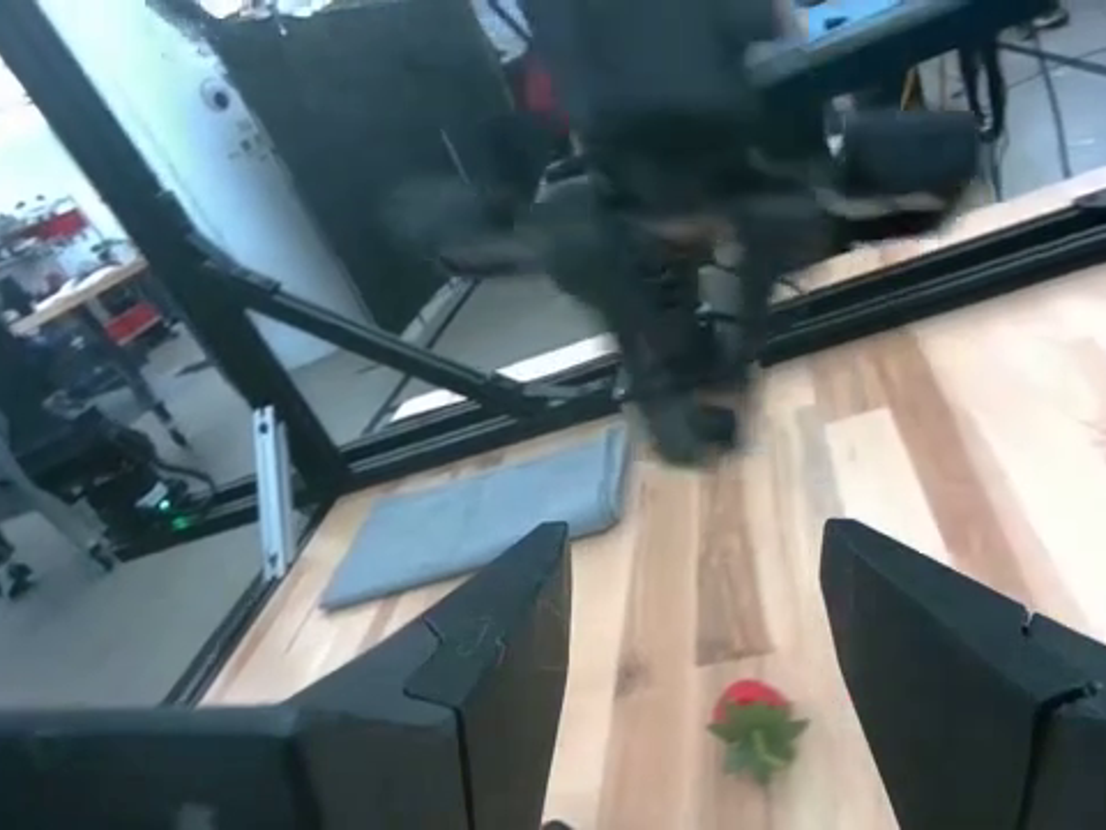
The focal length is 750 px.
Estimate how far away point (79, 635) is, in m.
2.501
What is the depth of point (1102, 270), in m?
0.529
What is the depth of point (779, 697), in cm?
30.7
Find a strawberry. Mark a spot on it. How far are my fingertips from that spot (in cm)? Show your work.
Where the fingertips would meet: at (697, 547), depth ≈ 10.9 cm
Strawberry: at (756, 715), depth ≈ 30.2 cm
Forward = object depth − fingertip depth = 30.2 − 10.9 = 19.3 cm
Right of the fingertips ≈ 4.3 cm
Down from the fingertips ≈ 10.1 cm
Straight-line distance = √(forward² + right² + down²) = √(19.3² + 4.3² + 10.1²) = 22.2 cm
